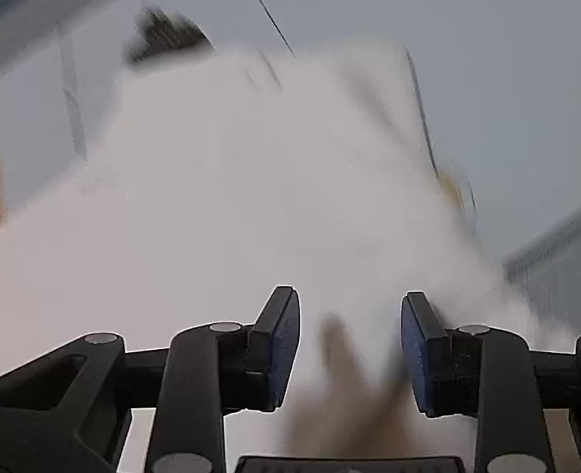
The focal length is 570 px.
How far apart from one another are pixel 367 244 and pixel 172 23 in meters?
0.205

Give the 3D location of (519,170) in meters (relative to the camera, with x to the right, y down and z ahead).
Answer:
(0.092, -0.025, 0.215)

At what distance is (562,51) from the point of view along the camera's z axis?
0.753ft

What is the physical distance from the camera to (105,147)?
306 millimetres

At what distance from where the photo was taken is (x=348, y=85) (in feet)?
0.840

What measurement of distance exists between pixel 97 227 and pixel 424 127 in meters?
0.169

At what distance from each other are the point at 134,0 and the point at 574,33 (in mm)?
285

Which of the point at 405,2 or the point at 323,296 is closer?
the point at 323,296

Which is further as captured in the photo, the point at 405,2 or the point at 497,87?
the point at 405,2

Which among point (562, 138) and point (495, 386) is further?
point (562, 138)

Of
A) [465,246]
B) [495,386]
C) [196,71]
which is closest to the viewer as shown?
[495,386]

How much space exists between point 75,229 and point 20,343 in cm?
6.8

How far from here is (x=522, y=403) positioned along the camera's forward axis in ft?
0.238

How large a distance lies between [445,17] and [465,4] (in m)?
0.013

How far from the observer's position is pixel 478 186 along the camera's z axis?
21.9 centimetres

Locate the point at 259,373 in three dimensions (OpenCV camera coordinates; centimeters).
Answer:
(-0.6, 2.4, 10.0)

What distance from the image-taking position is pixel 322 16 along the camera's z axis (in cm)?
29.0

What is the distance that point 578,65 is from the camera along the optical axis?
224 millimetres

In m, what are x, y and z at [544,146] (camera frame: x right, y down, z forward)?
(0.104, -0.036, 0.215)

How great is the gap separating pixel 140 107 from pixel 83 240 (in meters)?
0.082

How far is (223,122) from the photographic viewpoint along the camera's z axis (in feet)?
0.921

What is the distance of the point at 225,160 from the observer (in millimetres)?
270

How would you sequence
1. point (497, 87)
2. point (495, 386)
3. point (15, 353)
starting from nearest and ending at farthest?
point (495, 386) < point (497, 87) < point (15, 353)
